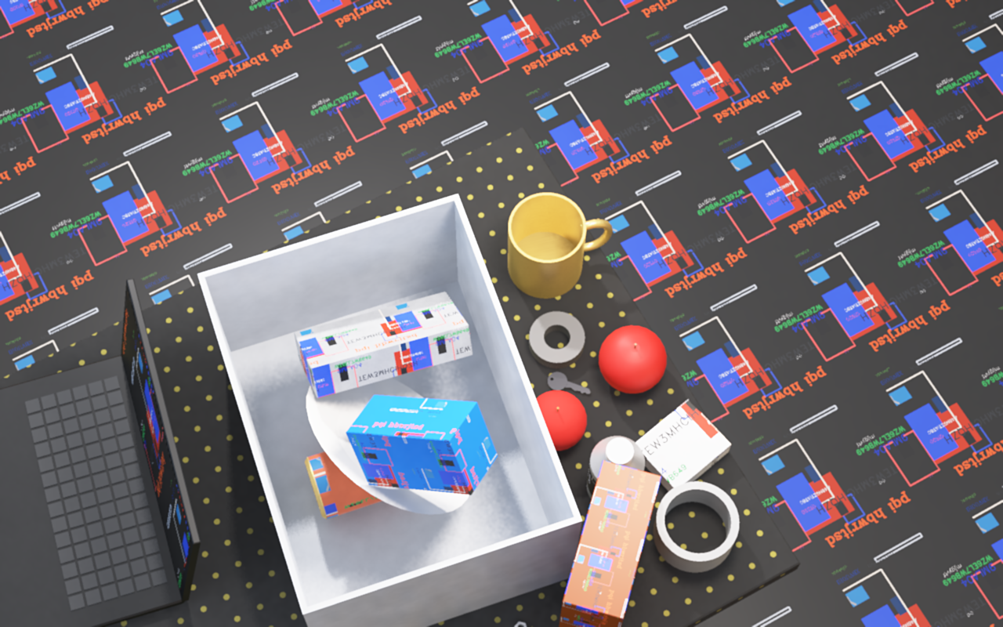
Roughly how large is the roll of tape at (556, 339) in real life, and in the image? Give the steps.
Real size ~ 7.1 cm
Edges: (556, 311), (556, 367)
Size in the image = 367 - 311 = 56 px
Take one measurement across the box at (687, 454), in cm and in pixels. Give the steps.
Real size ~ 7.7 cm
Edges: (660, 422), (703, 473)
Size in the image = sqrt((703 - 660)**2 + (473 - 422)**2) = 67 px
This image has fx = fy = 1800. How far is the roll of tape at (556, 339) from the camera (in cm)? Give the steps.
Distance from the camera = focal length * real size / size in the image = 1800 * 7.1 / 56 = 228.2 cm
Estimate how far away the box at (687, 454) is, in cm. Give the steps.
Distance from the camera = focal length * real size / size in the image = 1800 * 7.7 / 67 = 206.9 cm
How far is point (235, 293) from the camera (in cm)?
202.7
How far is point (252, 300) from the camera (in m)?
2.059
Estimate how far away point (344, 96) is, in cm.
335.4
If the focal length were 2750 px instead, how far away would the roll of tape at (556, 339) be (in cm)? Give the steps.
Distance from the camera = focal length * real size / size in the image = 2750 * 7.1 / 56 = 348.7 cm
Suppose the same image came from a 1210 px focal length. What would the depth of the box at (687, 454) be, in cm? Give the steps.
Distance from the camera = focal length * real size / size in the image = 1210 * 7.7 / 67 = 139.1 cm
